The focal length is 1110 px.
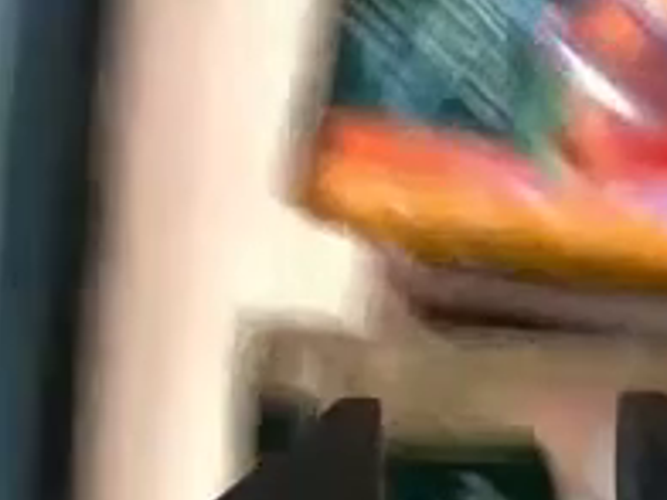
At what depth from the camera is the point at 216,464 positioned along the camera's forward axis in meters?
0.25

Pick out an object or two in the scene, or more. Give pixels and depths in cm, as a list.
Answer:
- small flat square tea sachets (604, 11): 14.2 cm

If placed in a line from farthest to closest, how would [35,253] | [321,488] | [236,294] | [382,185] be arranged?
[35,253] → [236,294] → [382,185] → [321,488]

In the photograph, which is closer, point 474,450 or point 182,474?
point 474,450

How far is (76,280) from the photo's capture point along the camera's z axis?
281mm

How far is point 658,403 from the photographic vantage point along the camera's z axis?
0.10 m

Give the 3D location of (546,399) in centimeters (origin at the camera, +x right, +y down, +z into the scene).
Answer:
(2.9, 2.0, 14.7)

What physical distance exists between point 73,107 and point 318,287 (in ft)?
0.29

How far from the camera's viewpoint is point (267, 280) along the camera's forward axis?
24.7cm

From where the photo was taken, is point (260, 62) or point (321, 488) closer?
point (321, 488)

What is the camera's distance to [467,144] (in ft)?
0.46

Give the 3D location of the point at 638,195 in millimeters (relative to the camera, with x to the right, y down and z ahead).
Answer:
(40, -7, 143)

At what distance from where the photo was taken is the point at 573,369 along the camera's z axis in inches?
5.85

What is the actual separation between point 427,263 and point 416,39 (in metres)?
0.03

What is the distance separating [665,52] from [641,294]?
0.03m

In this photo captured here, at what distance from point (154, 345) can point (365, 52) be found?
14.2 cm

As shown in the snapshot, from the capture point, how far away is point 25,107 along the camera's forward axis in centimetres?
27.9

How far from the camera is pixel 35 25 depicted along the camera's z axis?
0.921 ft
